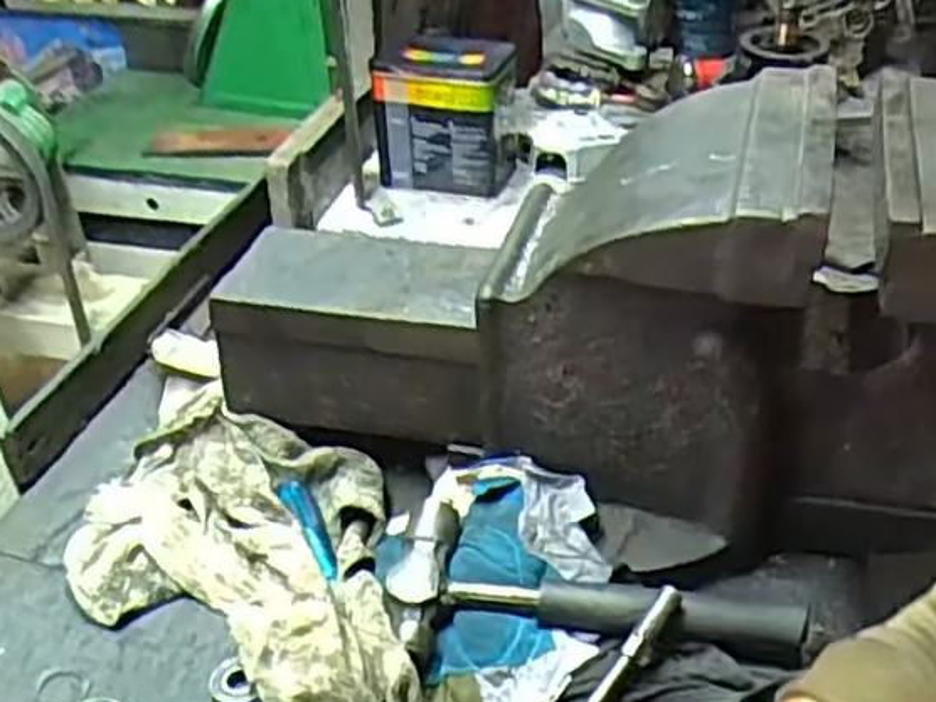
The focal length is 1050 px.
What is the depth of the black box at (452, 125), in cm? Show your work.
Endpoints: (443, 35), (443, 192)
Actual size: about 15.6 cm
Size in pixels = 192 - 35 = 157 px
Distance = focal length * actual size / size in pixels = 1050 * 15.6 / 157 = 104.3 cm
